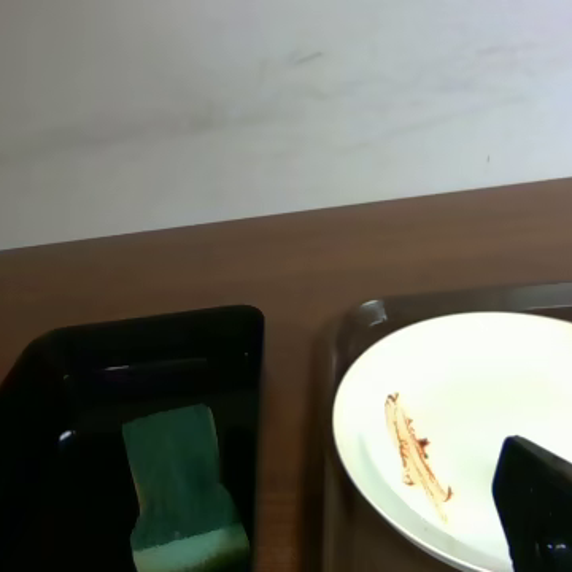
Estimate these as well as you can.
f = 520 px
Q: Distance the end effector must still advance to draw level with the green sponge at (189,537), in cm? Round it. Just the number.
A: 10
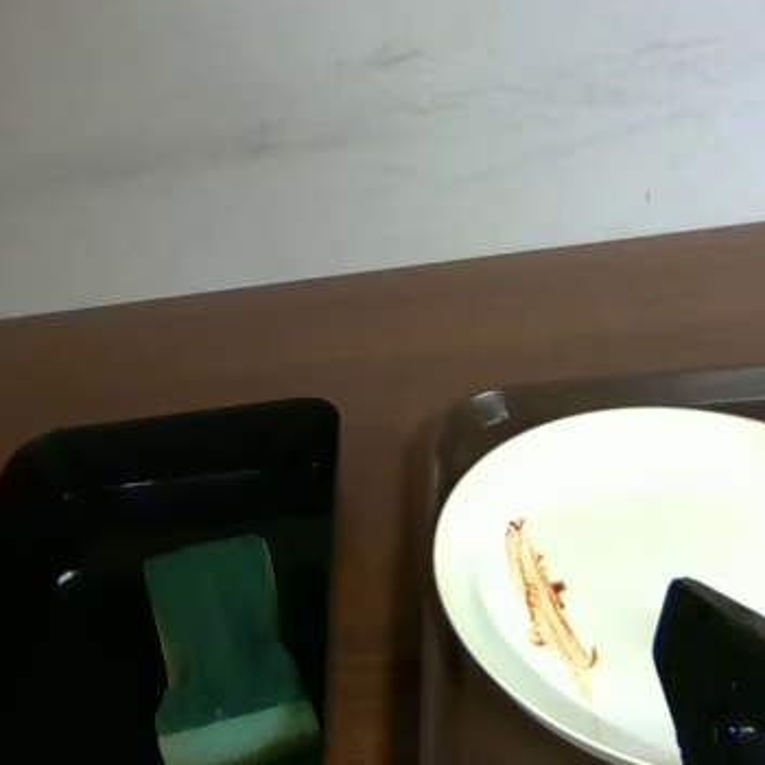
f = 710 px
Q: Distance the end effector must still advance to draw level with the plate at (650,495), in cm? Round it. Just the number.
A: 20
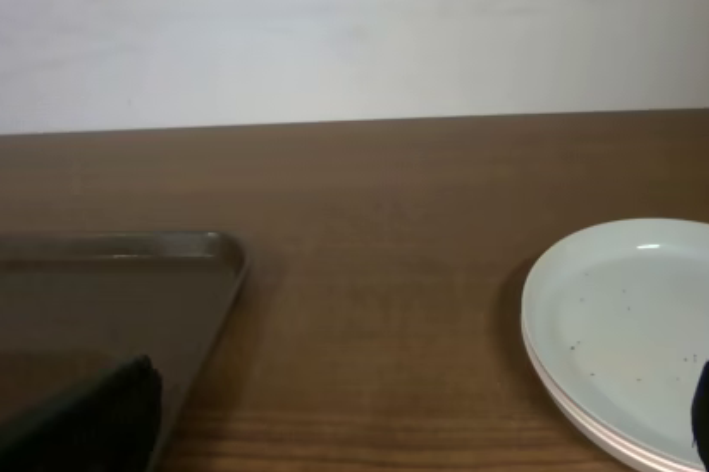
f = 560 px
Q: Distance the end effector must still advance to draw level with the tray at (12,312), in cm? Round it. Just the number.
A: 22
